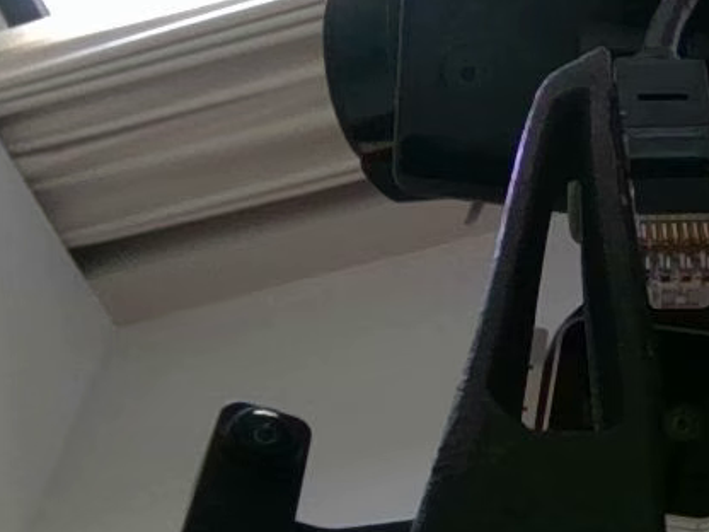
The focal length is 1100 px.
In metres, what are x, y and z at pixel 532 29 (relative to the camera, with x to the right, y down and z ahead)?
(0.034, -0.045, 0.205)

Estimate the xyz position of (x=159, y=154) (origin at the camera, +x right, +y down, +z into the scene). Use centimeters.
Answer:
(-57.7, -35.8, 358.1)

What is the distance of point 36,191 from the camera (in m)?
3.71

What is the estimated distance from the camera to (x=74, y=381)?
12.081 feet

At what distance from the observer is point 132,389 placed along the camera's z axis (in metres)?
3.73

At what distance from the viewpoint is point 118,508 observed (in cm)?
332.4

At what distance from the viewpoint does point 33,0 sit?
11.435 ft

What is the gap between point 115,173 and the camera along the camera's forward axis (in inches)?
143.69

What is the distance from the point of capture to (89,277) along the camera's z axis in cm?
392.3

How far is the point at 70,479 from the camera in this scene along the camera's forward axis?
11.461ft

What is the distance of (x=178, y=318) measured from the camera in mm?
3944
